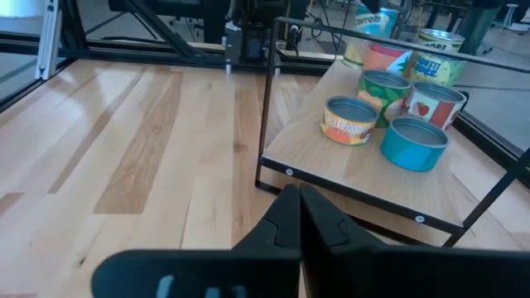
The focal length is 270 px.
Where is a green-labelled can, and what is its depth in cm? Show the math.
Location: (383, 87)
Opposite edges: (358, 93), (403, 105)
Span in the image = sqrt((403 - 358)^2 + (105 - 93)^2) = 47 px
True span ≈ 5.9 cm
Depth = focal length * true span / span in the image = 270 * 5.9 / 47 = 33.9 cm
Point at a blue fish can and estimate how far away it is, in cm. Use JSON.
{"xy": [416, 141], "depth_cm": 29.0}
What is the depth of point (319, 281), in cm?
7.1
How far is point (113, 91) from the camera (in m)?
0.46
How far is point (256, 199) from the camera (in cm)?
29.4
